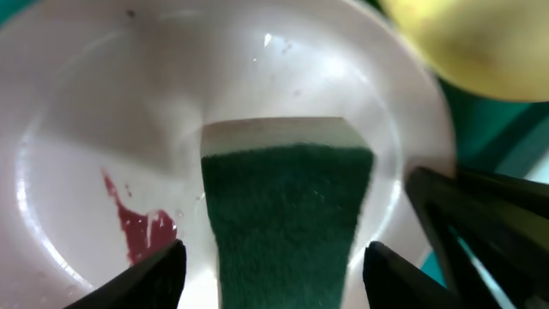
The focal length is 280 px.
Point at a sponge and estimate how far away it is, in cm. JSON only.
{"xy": [287, 206], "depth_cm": 9.0}
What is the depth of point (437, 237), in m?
0.112
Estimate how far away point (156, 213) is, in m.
0.118
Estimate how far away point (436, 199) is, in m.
0.111
